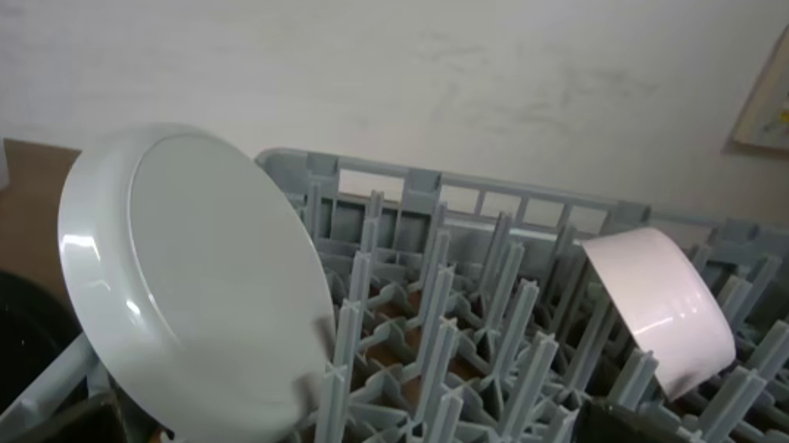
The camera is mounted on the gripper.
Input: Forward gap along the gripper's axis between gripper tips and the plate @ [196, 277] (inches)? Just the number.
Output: 4.7
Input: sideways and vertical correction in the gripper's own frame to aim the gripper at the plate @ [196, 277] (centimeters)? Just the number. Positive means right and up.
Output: [-7.1, -3.3]
